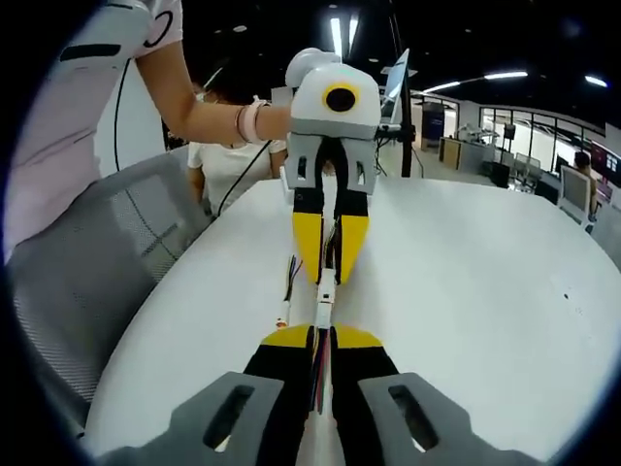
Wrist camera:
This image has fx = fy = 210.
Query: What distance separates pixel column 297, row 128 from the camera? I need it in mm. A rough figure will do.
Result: 161 millimeters
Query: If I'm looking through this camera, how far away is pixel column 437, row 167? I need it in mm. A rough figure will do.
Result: 3957 millimeters
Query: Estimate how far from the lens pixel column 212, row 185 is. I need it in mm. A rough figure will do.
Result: 672 millimeters
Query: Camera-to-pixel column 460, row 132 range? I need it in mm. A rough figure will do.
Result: 3905 millimeters
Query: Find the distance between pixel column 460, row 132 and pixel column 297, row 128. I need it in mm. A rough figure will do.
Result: 5953 millimeters
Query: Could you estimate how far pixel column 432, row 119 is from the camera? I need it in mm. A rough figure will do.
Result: 4210 millimeters
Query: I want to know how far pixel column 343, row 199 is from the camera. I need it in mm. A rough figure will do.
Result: 148 millimeters
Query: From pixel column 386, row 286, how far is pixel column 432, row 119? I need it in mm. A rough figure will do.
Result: 5943 millimeters
